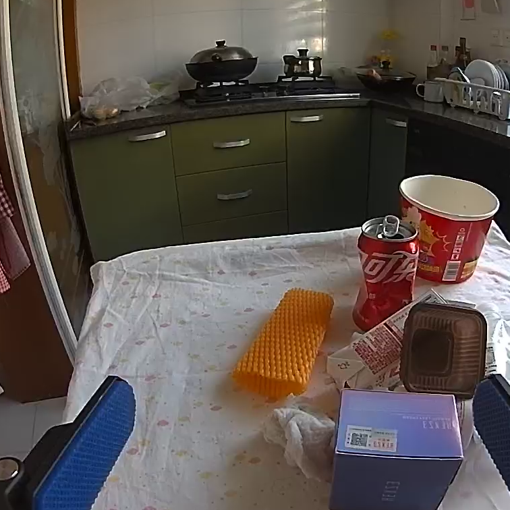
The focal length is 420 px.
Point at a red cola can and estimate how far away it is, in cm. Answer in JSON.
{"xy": [385, 271], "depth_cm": 38.2}
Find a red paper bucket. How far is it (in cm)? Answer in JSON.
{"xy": [449, 227], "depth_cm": 46.2}
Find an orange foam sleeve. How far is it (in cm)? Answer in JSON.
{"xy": [285, 343], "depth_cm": 38.1}
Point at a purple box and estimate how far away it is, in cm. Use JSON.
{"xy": [392, 454], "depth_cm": 21.6}
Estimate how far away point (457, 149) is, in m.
1.27
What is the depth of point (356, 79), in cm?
199.7
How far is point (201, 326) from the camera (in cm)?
44.9
